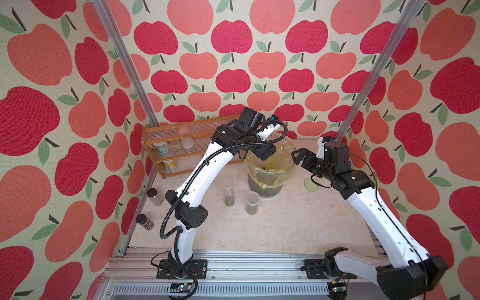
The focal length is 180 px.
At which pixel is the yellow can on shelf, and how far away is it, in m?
(170, 166), 1.044 m
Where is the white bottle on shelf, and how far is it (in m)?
(187, 142), 0.967 m
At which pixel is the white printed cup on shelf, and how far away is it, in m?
(161, 148), 0.930 m
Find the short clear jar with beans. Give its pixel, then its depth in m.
(252, 203), 0.827 m
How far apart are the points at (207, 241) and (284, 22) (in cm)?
102.1
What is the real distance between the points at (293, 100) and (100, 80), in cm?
92.0
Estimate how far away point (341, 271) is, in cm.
62.4
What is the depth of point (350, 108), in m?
1.07
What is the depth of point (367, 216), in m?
0.47
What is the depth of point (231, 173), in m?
1.06
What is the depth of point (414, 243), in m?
0.41
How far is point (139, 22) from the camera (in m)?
0.77
